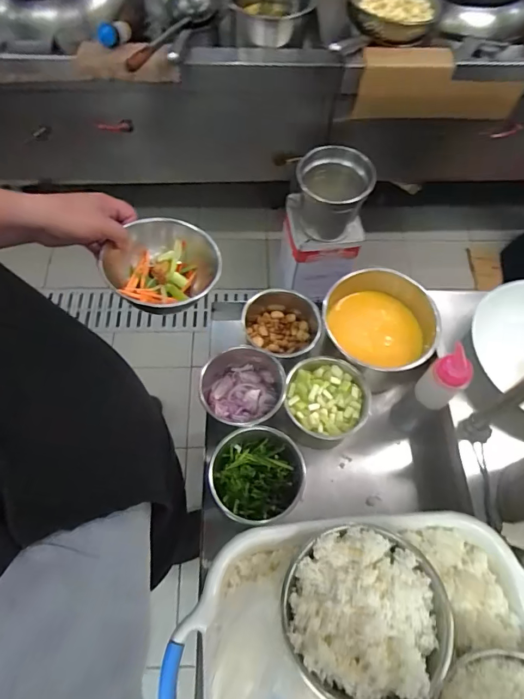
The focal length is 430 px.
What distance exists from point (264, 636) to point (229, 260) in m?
1.778

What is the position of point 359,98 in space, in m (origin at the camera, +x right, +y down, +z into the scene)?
(0.299, -0.766, 1.328)

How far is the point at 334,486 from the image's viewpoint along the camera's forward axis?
735mm

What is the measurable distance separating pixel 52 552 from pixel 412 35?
1541 millimetres

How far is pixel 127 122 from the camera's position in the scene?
1.393 meters

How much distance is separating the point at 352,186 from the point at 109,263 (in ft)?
3.720

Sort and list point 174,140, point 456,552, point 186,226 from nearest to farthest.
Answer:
point 456,552 → point 186,226 → point 174,140

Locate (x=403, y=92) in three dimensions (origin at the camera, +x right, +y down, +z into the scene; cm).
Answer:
(42.8, -77.4, 130.8)

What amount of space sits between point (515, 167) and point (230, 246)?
3.946 feet

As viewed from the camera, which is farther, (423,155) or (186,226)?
(423,155)

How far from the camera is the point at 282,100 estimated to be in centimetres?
134.3

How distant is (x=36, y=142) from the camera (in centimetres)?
140.8

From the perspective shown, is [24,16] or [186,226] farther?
[24,16]

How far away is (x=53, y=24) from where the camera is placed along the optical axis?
140.5cm

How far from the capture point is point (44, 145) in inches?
55.85

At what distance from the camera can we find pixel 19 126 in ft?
4.425

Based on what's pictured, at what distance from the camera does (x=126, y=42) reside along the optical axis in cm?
123.6

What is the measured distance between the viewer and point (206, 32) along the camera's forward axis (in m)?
1.316

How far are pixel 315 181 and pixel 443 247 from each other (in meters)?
0.900

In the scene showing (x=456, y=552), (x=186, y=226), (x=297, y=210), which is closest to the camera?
(x=456, y=552)

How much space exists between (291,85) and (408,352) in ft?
3.168

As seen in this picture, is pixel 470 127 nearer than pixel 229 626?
No

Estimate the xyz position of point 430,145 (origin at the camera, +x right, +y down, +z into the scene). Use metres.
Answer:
(0.595, -0.718, 1.532)
